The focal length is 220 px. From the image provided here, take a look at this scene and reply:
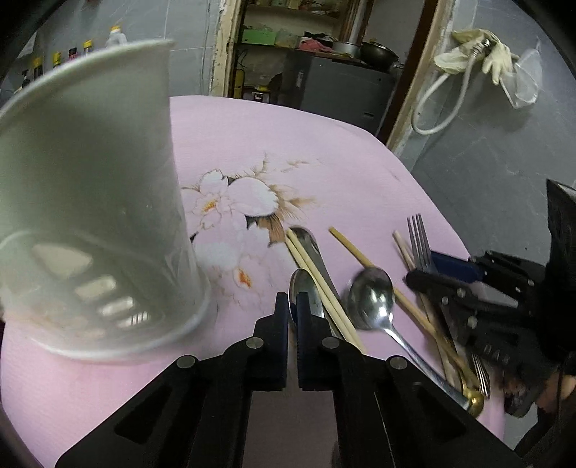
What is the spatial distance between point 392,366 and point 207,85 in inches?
30.17

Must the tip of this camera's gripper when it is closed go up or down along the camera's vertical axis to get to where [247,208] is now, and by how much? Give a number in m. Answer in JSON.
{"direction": "up", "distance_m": 0.063}

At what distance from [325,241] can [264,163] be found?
0.372 ft

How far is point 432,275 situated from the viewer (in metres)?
0.14

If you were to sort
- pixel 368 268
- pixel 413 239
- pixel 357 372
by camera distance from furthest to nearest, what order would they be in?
pixel 413 239, pixel 368 268, pixel 357 372

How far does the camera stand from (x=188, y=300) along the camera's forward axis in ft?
0.29

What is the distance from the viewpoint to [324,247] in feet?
0.57

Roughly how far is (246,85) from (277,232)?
1817 millimetres

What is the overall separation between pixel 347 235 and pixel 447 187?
759mm

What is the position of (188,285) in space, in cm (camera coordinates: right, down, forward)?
(-4.2, 1.8, 8.4)

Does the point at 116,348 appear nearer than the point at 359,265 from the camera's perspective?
Yes

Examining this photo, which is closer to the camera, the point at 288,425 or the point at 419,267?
the point at 288,425

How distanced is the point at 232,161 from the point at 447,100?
895mm

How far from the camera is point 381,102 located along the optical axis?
962 millimetres

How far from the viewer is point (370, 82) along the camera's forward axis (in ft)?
2.83

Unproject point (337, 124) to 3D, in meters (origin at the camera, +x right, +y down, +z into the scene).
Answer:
(0.090, -0.221, 0.363)

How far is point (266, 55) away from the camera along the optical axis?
134.3 cm

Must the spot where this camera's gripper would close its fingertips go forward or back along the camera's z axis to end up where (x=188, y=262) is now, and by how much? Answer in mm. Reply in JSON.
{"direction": "back", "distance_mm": 51}

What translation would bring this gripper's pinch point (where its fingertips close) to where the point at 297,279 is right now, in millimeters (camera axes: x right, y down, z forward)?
(5, -12, 6)

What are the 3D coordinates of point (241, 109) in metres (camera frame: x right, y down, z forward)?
(-0.081, -0.227, 0.320)

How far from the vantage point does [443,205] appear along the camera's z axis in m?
0.69

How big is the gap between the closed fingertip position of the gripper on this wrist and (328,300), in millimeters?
29

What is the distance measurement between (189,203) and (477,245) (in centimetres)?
80.6

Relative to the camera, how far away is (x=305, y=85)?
0.85 meters

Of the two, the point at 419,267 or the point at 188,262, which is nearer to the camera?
the point at 188,262

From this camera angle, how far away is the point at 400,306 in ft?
0.49

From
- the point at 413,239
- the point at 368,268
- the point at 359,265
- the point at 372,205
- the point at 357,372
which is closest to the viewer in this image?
the point at 357,372
